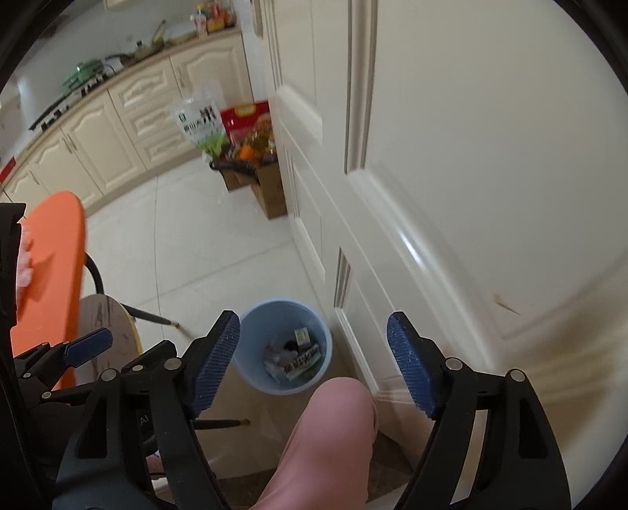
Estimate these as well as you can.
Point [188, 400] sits 56 millimetres from the camera.
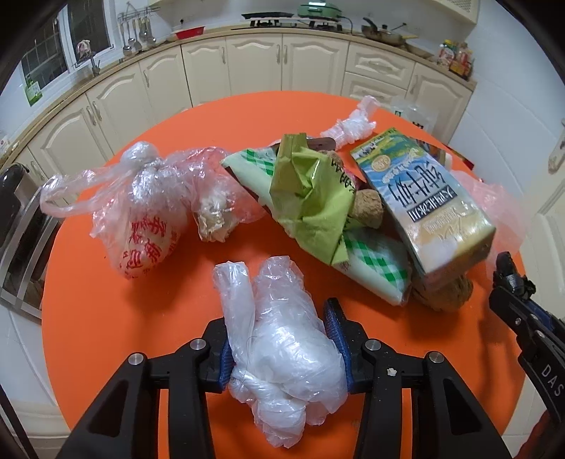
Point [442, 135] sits 1073 millimetres from the camera.
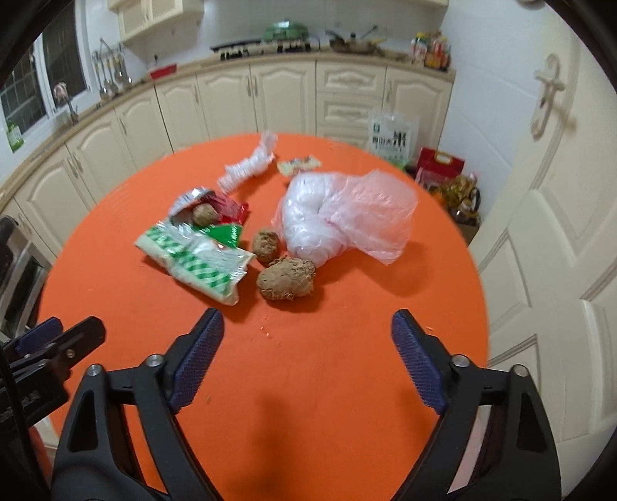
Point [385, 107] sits 1224 millimetres from the camera.
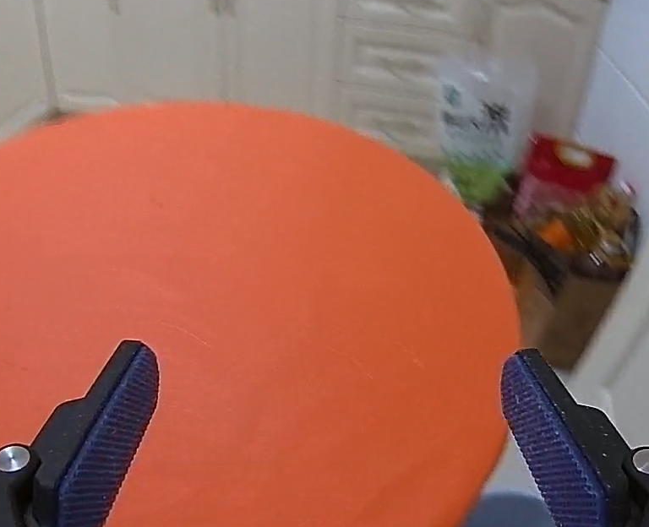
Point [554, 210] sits 1265 millimetres from the camera.
